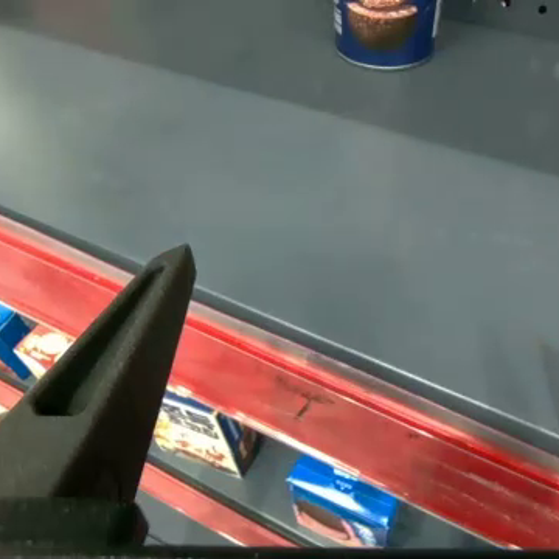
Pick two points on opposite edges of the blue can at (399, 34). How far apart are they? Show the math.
True size ≈ 5.6 cm
Endpoints: (336, 34), (435, 34)
Size in the image = 435 - 336 = 99 px
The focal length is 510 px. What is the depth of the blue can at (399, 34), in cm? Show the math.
Depth = focal length × true size / size in the image = 510 × 5.6 / 99 = 28.8 cm
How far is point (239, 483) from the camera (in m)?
0.55
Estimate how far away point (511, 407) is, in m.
0.17
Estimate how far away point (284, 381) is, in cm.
18.1
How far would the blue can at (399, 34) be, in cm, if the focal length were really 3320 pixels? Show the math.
Depth = focal length × true size / size in the image = 3320 × 5.6 / 99 = 187.8 cm
